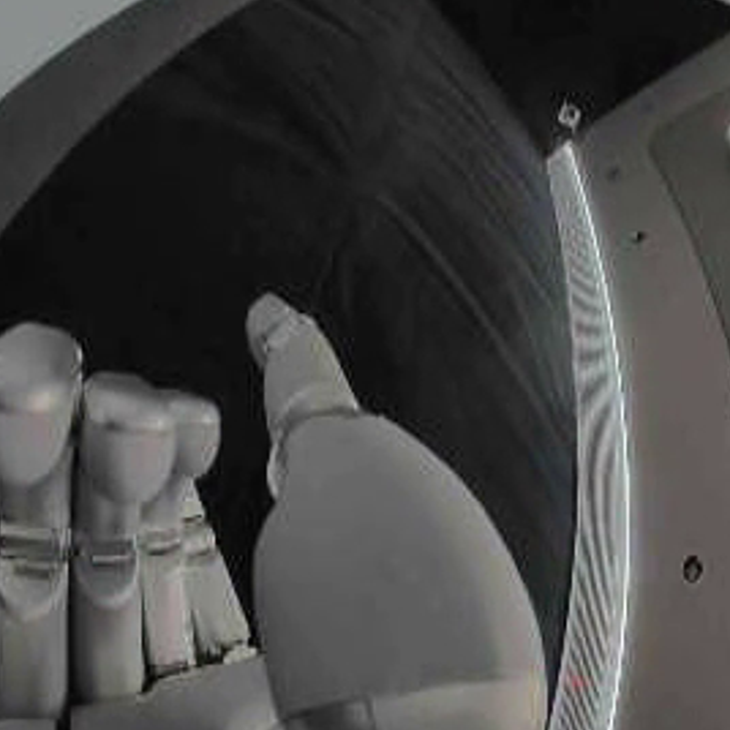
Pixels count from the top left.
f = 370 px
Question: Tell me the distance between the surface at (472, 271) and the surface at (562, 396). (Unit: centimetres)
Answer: 82.9 centimetres

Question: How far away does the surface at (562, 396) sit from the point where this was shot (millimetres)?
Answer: 1775 millimetres

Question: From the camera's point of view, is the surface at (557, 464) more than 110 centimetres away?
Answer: yes

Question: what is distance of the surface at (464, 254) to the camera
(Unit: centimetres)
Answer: 133.2 centimetres

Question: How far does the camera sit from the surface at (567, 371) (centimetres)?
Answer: 193.2 centimetres

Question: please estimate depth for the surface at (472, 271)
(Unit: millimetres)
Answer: 1345 millimetres

